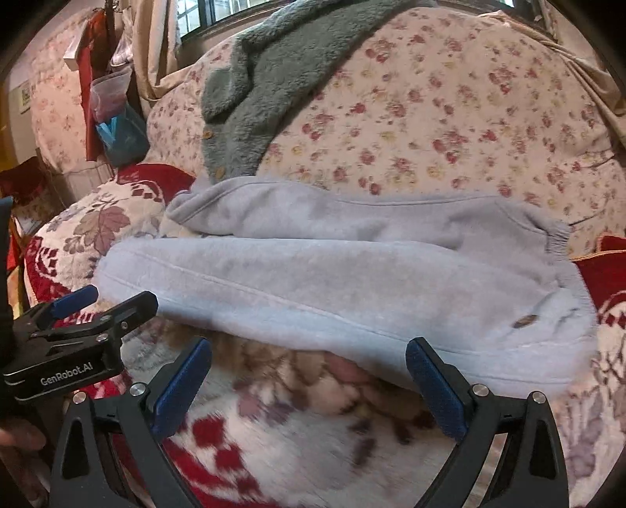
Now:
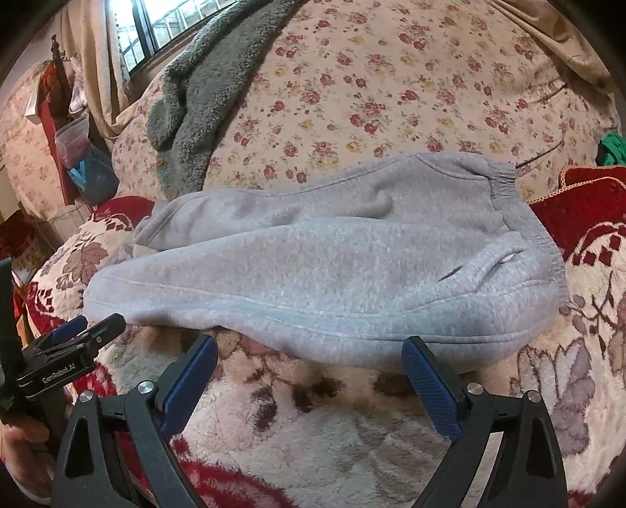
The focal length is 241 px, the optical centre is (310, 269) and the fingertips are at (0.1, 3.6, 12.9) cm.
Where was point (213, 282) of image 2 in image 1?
[292, 290]
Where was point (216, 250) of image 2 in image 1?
[308, 255]
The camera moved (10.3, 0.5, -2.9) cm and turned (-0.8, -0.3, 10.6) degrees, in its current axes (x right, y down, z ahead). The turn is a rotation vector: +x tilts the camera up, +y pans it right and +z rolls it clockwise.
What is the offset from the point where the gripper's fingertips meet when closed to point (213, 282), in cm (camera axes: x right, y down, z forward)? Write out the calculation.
In image 1: (292, 290)
Lens distortion: too large to triangulate
Estimated depth ≈ 26.8 cm
Right of the camera ≈ -11.4 cm
Down from the camera ≈ 1.6 cm
Offset = (right, down, depth) - fingertips = (-11.4, 1.6, 26.8) - (0.1, 3.6, 12.9) = (-11.5, -2.0, 13.9) cm
If I closed now, would that point be between the fingertips? no
